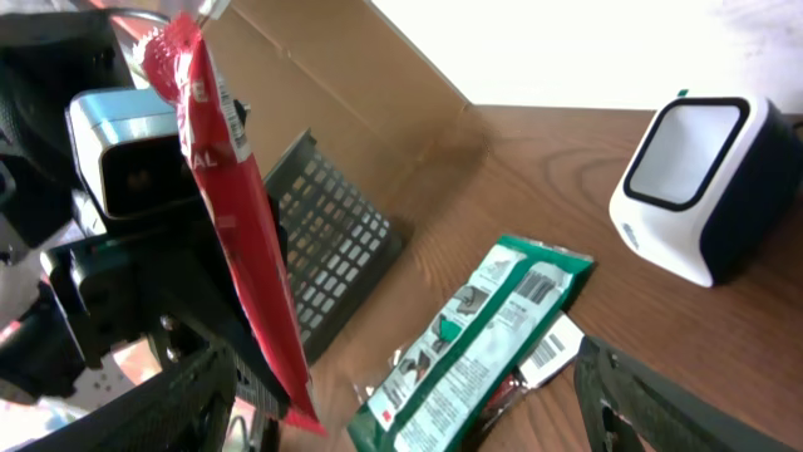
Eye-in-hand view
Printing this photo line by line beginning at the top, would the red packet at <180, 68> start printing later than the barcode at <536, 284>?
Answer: no
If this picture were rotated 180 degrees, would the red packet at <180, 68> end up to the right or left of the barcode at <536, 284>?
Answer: right
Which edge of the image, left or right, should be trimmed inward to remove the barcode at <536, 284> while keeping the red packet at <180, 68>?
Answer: right
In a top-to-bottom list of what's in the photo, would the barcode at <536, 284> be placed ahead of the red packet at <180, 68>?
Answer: no
